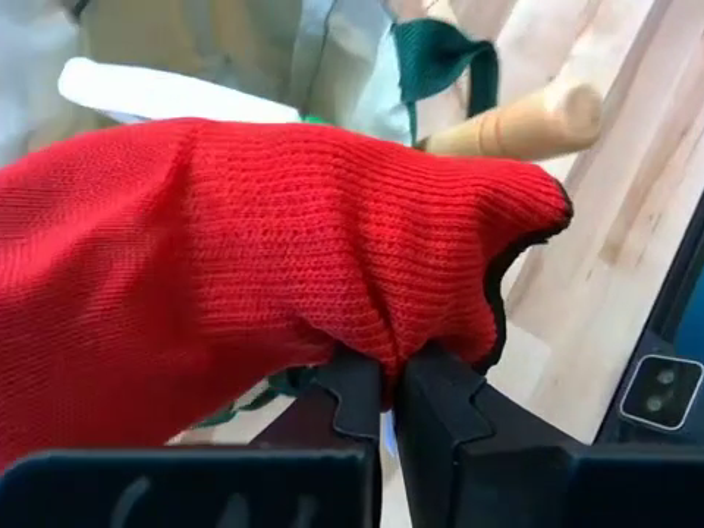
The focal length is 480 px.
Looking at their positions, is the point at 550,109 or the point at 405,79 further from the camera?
the point at 405,79

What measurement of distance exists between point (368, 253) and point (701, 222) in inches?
14.18

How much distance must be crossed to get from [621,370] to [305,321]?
0.996 ft

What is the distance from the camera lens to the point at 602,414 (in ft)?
1.032

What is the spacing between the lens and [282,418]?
0.064 m

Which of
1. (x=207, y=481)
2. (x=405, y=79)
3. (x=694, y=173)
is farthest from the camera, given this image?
(x=694, y=173)

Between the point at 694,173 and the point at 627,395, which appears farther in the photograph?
the point at 694,173

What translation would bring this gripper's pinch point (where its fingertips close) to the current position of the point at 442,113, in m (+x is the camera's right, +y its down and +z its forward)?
(0.054, -0.121, 0.212)

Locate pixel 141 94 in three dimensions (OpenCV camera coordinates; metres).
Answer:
(-0.064, -0.052, 0.142)

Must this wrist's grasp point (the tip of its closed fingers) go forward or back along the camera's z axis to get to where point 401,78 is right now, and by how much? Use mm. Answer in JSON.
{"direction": "forward", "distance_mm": 50}

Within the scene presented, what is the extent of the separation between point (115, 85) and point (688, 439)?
0.323 metres

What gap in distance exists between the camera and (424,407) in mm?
70

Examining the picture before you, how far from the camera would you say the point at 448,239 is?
92 millimetres

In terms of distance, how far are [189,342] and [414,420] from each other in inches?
2.03

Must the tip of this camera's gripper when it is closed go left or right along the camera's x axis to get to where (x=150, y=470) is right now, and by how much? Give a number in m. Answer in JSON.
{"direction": "left", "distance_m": 0.021}

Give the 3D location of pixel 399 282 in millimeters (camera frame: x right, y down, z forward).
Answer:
(9, 3, 88)

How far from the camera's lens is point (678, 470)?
0.035 m

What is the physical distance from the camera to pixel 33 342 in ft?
0.293

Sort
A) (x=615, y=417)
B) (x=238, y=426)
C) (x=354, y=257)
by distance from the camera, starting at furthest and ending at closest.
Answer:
(x=615, y=417)
(x=238, y=426)
(x=354, y=257)

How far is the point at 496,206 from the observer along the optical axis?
0.096 m

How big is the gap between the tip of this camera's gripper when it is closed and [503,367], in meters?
0.222

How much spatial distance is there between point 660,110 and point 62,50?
0.382 meters

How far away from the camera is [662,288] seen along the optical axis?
0.336m

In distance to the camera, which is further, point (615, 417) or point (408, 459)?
point (615, 417)

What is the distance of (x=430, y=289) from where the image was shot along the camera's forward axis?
8.9 cm

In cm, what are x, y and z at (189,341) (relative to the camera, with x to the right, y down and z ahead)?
(-3.5, 1.6, 10.0)

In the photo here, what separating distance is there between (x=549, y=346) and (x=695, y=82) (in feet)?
0.773
